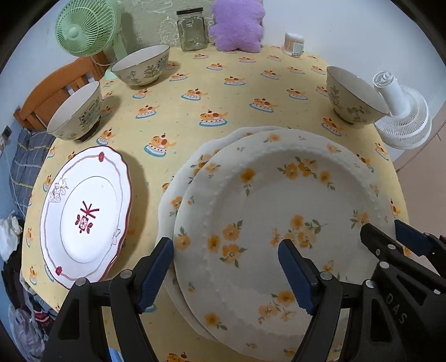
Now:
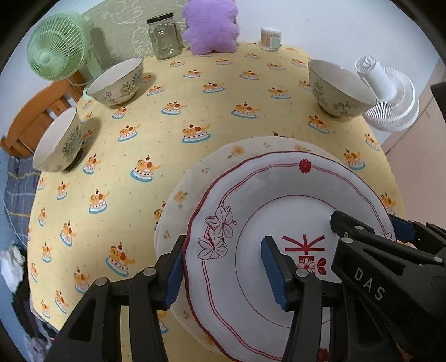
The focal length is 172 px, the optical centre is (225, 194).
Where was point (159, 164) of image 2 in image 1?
[174, 142]
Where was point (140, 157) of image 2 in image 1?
[155, 134]
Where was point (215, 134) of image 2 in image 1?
[231, 121]
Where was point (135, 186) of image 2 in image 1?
[147, 159]
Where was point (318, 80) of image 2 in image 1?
[334, 83]
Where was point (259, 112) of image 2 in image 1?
[276, 107]
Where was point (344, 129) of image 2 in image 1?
[356, 135]
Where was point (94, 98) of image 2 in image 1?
[118, 76]
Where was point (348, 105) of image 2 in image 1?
[362, 111]
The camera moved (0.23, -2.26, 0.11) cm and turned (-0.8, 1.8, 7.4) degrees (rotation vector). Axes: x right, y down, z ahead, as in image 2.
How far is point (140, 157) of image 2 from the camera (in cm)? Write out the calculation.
Match in image 1: (155, 134)
Lens distortion: too large to triangulate
Depth by eye ~ 20.8 cm
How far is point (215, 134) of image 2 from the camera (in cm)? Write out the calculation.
Match in image 1: (231, 121)
Lens distortion: too large to triangulate
Depth by eye ~ 21.4 cm
